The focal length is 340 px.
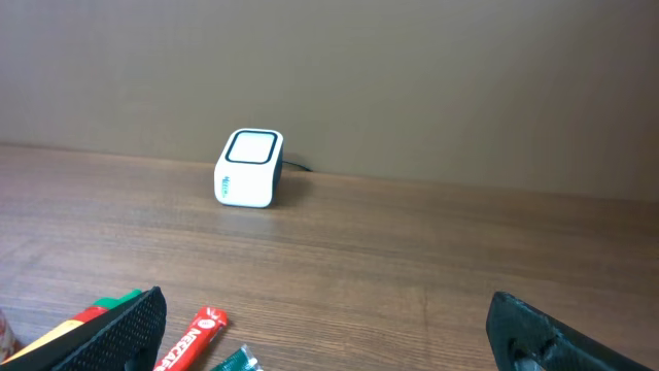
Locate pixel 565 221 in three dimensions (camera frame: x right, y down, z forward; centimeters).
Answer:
(37.1, 5.7, 51.3)

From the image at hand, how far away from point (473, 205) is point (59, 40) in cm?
78.2

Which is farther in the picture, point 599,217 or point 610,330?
point 599,217

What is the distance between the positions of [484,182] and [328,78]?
33.9 centimetres

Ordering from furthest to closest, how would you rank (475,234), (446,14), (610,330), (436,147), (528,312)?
(436,147), (446,14), (475,234), (610,330), (528,312)

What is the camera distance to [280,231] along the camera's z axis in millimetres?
457

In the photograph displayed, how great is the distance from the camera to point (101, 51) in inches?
23.41

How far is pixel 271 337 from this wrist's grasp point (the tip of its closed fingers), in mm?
238

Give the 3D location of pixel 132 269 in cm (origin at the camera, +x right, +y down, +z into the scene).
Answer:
(-22.0, 9.7, 37.6)

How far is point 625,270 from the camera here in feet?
1.353

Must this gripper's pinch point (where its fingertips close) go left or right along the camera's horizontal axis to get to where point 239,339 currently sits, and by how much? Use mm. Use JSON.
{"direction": "left", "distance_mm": 78}

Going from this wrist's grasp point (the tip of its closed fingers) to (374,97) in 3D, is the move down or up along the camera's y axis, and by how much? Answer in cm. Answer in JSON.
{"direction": "up", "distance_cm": 18.3}

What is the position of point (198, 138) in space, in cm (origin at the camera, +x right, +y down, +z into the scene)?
(-24.8, -8.8, 64.5)

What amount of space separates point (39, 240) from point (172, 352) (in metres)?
0.289

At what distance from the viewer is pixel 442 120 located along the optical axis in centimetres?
57.4

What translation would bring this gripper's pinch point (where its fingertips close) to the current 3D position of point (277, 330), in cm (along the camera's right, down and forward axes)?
(-4.5, 10.1, 21.5)

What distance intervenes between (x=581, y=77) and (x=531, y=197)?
0.204 m

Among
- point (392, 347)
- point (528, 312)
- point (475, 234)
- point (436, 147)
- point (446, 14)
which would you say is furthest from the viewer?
point (436, 147)

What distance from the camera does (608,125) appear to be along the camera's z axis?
0.544 meters

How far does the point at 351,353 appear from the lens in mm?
291

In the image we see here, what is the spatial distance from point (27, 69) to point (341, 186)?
634 millimetres

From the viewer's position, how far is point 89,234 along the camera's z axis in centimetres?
43.2

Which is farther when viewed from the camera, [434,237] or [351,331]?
[434,237]

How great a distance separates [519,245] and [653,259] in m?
0.168

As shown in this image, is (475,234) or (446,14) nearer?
(475,234)

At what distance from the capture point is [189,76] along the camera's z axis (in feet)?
1.952

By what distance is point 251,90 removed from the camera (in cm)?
59.2
